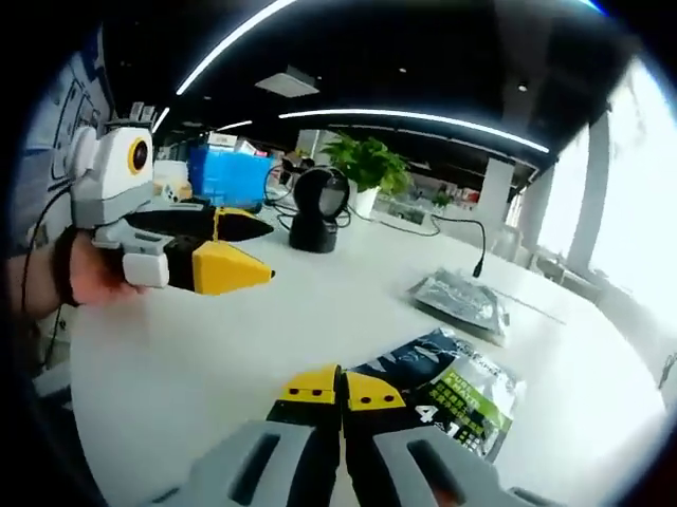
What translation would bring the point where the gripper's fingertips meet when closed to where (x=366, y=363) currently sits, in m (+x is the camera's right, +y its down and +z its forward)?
(-0.001, 0.020, 0.023)

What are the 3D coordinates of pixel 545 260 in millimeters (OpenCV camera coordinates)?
(1814, 0, 1532)

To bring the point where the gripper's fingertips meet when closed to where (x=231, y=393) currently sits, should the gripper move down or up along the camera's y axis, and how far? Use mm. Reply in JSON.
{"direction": "down", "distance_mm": 23}

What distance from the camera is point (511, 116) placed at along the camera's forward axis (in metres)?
2.214

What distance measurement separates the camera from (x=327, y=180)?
0.321 m

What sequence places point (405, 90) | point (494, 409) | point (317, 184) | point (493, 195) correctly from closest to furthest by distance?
point (494, 409) < point (317, 184) < point (405, 90) < point (493, 195)

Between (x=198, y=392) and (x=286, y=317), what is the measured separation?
0.104 metres

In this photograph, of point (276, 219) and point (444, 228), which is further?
point (444, 228)

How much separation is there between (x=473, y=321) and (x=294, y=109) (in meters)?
5.550

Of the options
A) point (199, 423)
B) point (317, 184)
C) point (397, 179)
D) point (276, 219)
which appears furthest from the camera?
point (397, 179)

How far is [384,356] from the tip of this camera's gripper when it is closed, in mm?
41

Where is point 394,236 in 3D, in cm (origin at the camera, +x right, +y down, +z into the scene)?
(11.8, -6.9, 62.8)

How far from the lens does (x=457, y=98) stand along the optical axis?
2478 mm

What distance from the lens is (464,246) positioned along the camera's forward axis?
0.805m

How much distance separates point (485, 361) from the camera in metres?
0.173

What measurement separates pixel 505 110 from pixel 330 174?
3584 mm

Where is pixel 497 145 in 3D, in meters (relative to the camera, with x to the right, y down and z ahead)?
(3.032, -2.409, 3.502)

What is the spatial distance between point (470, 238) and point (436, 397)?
3.457 ft

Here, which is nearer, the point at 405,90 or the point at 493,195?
the point at 405,90

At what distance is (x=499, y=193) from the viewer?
428.0 centimetres

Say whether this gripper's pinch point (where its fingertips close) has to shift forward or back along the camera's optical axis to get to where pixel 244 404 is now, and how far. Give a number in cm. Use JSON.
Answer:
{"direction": "back", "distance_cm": 3.0}

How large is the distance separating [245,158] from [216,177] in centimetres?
9.9

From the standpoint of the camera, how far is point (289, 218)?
54.2 cm

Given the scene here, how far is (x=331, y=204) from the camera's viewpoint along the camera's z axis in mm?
347

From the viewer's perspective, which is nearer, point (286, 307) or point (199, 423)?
point (199, 423)

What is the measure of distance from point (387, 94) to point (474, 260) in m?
3.799

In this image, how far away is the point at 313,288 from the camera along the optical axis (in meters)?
0.245
